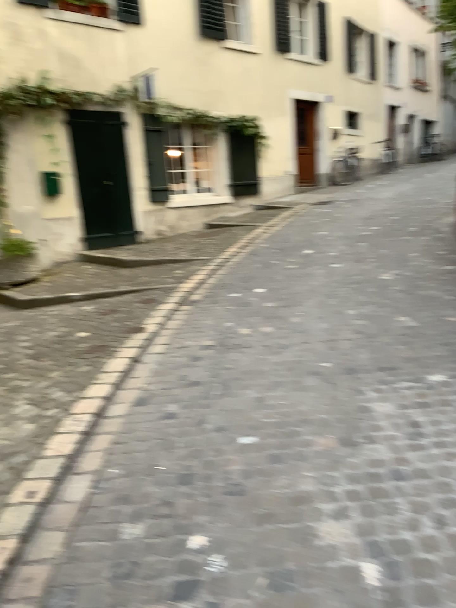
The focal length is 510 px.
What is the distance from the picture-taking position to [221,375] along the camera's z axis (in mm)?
3398

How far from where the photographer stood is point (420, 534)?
1.80 m

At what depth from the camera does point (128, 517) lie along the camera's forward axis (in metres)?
2.07

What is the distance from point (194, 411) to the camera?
2.94 metres

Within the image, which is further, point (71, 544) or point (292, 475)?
point (292, 475)

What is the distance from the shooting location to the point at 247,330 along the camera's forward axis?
421cm

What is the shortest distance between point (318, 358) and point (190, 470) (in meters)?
1.43

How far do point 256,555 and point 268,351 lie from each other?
2.00 meters

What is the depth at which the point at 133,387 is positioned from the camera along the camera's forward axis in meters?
3.35

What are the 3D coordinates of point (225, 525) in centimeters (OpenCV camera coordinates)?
(-1, 86, 197)

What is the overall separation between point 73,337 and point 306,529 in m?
3.09

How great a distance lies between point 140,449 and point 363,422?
45.0 inches

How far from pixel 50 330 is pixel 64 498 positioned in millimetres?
2721

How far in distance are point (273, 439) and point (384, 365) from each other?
108 cm

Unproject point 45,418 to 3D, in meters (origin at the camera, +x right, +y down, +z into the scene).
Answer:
(-1.08, 0.68, 3.00)

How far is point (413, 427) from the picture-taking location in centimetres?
250

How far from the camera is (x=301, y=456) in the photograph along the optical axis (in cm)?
236

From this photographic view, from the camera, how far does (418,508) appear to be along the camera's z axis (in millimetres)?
1935

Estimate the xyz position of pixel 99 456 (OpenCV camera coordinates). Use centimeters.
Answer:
(-65, 77, 255)
